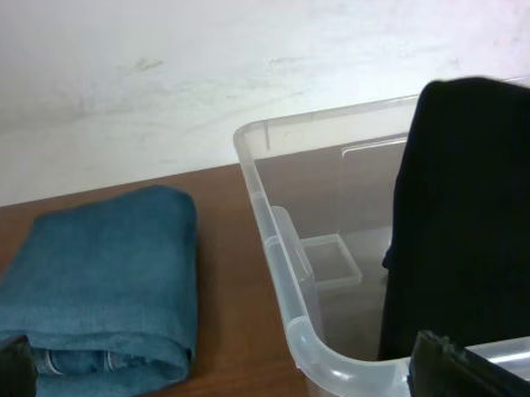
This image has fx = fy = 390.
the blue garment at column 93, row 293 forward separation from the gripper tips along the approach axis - 18.6 cm.
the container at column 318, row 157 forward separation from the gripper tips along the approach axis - 28.6 cm.
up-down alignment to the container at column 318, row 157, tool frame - Down 4.0 cm.
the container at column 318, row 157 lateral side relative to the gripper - Right.
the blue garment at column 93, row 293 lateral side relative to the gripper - Left.
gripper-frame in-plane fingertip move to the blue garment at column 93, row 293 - Left 10.8 cm and down 12.4 cm.
